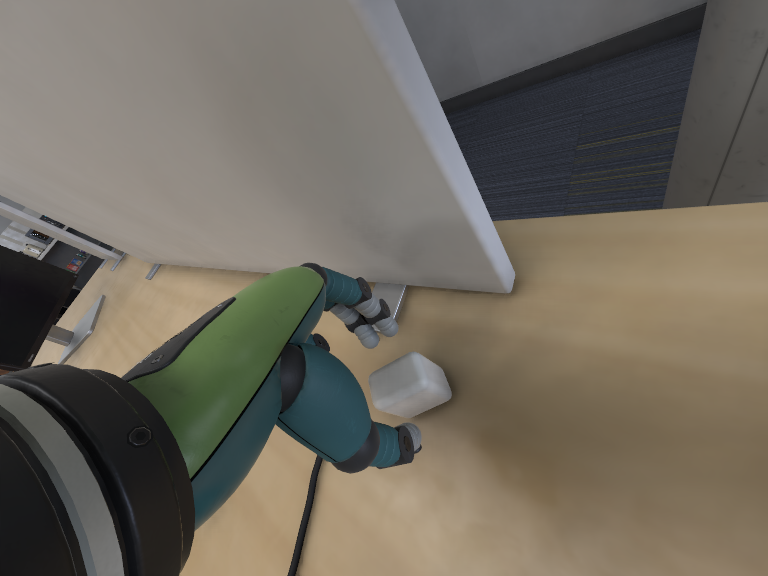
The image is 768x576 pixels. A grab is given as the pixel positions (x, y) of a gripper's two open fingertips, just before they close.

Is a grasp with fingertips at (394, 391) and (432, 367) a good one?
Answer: No

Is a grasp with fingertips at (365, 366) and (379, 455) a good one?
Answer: No

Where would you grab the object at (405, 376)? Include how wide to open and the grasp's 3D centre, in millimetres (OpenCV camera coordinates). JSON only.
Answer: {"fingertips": [[401, 348], [437, 438]], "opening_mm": 71, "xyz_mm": [25, 74, 214]}

